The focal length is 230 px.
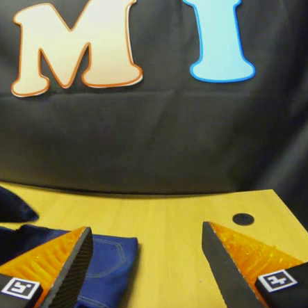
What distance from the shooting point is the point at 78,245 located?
119 millimetres

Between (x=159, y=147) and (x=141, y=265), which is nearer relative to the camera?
(x=141, y=265)

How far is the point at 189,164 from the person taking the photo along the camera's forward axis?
0.60m

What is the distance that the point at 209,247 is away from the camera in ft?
0.45

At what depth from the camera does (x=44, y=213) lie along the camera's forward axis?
54.2 cm

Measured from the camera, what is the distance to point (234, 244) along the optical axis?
115 mm

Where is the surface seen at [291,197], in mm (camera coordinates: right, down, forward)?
(464, 180, 640)

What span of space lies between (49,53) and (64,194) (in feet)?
1.56

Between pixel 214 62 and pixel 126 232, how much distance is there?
0.51m

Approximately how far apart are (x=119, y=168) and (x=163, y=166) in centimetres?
12.3

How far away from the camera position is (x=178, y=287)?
1.056 ft

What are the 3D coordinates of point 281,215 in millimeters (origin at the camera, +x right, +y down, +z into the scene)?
(327, 188, 483)

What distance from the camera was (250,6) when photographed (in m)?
0.43

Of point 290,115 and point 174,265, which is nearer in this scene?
point 174,265

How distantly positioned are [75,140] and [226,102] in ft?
1.35

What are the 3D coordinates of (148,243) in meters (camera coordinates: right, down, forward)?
(-0.009, 0.221, 0.450)

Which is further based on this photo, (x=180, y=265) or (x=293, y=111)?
(x=293, y=111)

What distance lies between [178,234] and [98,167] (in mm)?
302

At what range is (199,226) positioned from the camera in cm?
49.9

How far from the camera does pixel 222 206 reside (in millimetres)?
571

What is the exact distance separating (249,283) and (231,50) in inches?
21.84
